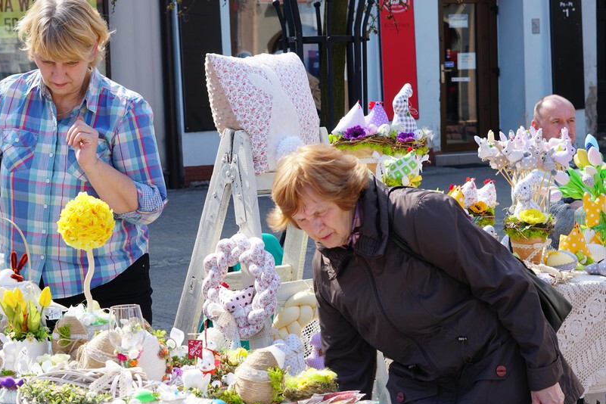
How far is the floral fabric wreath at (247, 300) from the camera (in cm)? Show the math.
Opposite edges: (242, 233), (242, 340)
Real size ≈ 35.5 cm
Size in the image = 340 − 233 = 107 px
Focal length ≈ 1900 px
Distance from the camera = focal length × real size ÷ size in the image = 1900 × 35.5 ÷ 107 = 630.4 cm
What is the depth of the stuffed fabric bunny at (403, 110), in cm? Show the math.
Opposite edges: (407, 83), (407, 132)
Real size ≈ 20.9 cm
Size in the image = 132 − 83 = 49 px
Distance from the camera = focal length × real size ÷ size in the image = 1900 × 20.9 ÷ 49 = 810.4 cm
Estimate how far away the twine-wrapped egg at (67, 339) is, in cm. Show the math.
Opposite edges: (72, 316), (72, 358)
Real size ≈ 11.8 cm
Size in the image = 358 − 316 = 42 px
Distance from the camera = focal length × real size ÷ size in the image = 1900 × 11.8 ÷ 42 = 533.8 cm
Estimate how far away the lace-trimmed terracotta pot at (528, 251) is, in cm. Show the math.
Opposite edges: (510, 243), (548, 243)
Real size ≈ 15.5 cm
Size in the image = 548 − 510 = 38 px
Distance from the camera = focal length × real size ÷ size in the image = 1900 × 15.5 ÷ 38 = 775.0 cm
